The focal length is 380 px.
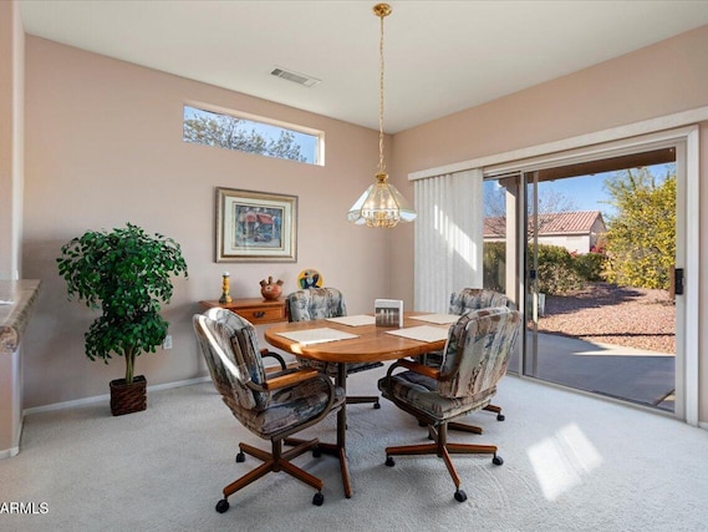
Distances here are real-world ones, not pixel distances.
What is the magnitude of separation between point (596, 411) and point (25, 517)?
374 cm

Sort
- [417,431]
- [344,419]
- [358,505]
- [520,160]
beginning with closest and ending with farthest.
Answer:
[358,505]
[344,419]
[417,431]
[520,160]

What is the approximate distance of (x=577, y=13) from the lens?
264cm

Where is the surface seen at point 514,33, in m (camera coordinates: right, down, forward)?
(1.21, -1.76, 2.88)

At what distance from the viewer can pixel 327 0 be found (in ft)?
8.39

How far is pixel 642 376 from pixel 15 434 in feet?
15.5

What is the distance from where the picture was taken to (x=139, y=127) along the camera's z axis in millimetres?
3474

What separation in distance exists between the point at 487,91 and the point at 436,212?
142 centimetres

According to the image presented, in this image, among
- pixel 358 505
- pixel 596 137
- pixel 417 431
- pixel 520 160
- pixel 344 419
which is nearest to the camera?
pixel 358 505

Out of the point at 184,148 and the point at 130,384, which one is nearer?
the point at 130,384

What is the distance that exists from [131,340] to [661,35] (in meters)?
4.62

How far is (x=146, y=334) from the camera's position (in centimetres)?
295

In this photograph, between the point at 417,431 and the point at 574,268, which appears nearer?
the point at 417,431

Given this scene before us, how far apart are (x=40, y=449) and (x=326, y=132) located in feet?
12.9

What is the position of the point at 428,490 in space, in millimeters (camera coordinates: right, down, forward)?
(400, 1198, 2040)

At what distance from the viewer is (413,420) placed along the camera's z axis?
2.92 metres

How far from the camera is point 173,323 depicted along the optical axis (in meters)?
3.67

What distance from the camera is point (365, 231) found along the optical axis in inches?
200

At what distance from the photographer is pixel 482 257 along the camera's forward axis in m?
4.26

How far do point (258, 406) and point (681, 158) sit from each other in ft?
11.5

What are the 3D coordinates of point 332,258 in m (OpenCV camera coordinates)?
(-0.26, -0.09, 4.76)

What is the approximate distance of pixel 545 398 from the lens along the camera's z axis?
337 cm

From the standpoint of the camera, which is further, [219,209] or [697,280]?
[219,209]
